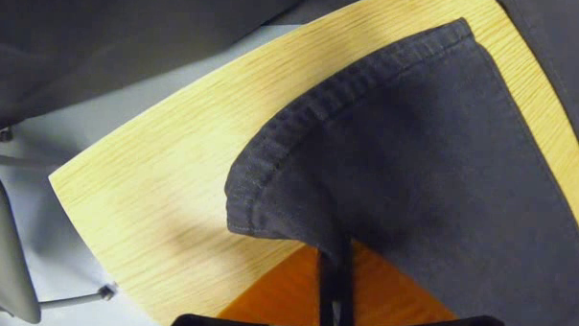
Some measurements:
Q1. If I drew a straight line from the point at (378, 191) to the point at (300, 223), how long would it be, in m?
A1. Approx. 0.043 metres.

Q2. How far away from the viewer does the point at (198, 253) sit, in m?
A2. Approx. 0.146 metres.

Q3. Which is more close to camera, the point at (300, 223) or the point at (416, 303)?
A3. The point at (416, 303).

